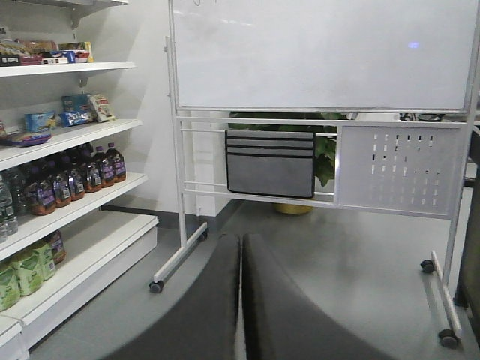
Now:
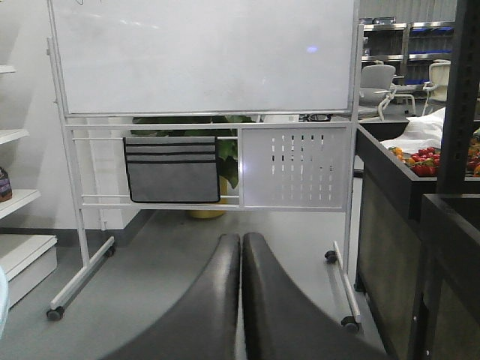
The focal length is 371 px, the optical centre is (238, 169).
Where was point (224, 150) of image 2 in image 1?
[318, 147]
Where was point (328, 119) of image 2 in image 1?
[439, 119]
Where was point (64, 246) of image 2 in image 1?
[163, 227]
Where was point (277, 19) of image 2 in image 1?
[389, 14]
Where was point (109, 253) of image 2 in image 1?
[202, 238]
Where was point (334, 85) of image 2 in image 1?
[449, 84]
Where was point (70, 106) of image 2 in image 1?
[181, 100]
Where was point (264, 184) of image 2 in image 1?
[361, 184]
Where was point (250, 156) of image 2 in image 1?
[348, 154]
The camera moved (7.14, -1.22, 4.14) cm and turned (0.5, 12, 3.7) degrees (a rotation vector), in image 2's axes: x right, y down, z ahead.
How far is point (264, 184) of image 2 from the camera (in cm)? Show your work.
Same point in image 1: (361, 184)
Lens distortion: small
Corrected for the turn = (361, 184) rotated by (-0.5, -12, -3.7) degrees = (280, 181)
Disparity in x = 280 − 264 = 16 px
Pixels from centre = 280 − 238 = 42 px
Depth = (focal length × move right − pixels from centre × move ahead) ÷ disparity = (371 × 7.14 − 42 × 4.14) ÷ 16 = (2648.94 − 173.88) ÷ 16 = 2475.06 ÷ 16 = 154.7 cm
